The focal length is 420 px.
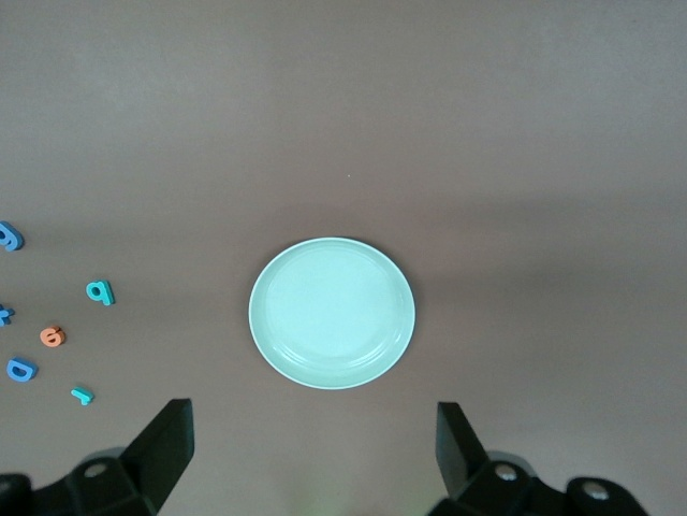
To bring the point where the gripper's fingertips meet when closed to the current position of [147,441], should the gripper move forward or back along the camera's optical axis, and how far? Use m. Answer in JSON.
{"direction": "back", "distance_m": 0.044}

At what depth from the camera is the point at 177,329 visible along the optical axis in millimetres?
530

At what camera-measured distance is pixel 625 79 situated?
1.439 feet

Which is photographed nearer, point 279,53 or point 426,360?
point 279,53

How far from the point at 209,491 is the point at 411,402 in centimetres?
33.1

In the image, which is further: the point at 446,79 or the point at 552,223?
the point at 552,223

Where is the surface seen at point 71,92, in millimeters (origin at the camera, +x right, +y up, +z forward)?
(-298, 180, 445)

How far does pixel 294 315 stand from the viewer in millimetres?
518

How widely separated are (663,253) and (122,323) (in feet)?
2.216

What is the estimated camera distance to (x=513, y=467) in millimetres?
105

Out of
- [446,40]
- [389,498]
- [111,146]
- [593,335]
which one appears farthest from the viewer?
[389,498]

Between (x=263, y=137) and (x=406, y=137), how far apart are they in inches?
6.20

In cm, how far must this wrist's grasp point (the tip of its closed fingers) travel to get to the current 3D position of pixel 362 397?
41.6

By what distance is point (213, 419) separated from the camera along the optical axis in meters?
0.572

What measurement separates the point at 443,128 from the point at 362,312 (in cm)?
23.5

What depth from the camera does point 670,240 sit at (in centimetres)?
49.1

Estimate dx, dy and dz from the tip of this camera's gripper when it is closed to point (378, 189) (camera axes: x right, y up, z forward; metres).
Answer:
(0.048, 0.140, 0.312)

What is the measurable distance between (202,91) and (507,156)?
342mm

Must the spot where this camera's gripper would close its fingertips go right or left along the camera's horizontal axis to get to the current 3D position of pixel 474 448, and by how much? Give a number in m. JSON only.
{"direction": "right", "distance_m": 0.047}

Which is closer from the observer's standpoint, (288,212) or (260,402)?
(288,212)

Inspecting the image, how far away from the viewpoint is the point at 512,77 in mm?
439

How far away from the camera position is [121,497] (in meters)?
0.097

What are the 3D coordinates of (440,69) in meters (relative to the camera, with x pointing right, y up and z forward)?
(0.100, 0.201, 0.437)

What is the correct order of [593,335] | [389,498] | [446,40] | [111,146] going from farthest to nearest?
[389,498] > [593,335] > [111,146] > [446,40]

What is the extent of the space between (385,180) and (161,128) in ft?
0.838

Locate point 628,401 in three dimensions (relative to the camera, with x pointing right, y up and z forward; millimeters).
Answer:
(383, -192, 558)

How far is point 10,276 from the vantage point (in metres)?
0.508
